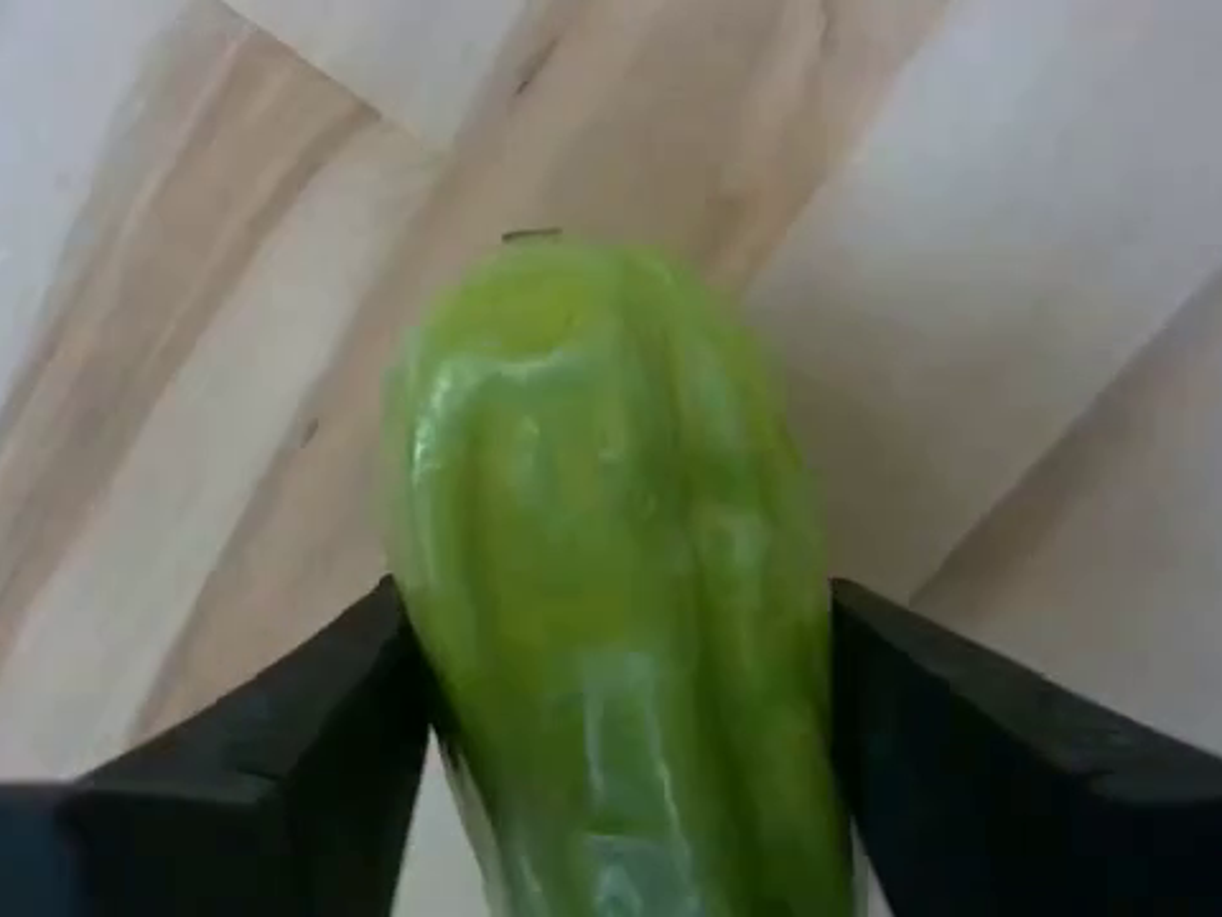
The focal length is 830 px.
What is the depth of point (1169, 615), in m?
0.111
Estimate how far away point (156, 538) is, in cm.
13.7
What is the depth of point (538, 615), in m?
0.083
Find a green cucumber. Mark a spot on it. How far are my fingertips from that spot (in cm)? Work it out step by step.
Where the fingertips would meet: pixel (625, 610), depth ~ 11.0 cm
Green cucumber: pixel (607, 538), depth ~ 8.1 cm
Ahead = object depth - fingertip depth = 8.1 - 11.0 = -2.9 cm
Right of the fingertips ~ -0.4 cm
Down from the fingertips ~ -1.2 cm
Straight-line distance = sqrt(ahead**2 + right**2 + down**2) = sqrt((-2.9)**2 + (-0.4)**2 + (-1.2)**2) = 3.2 cm
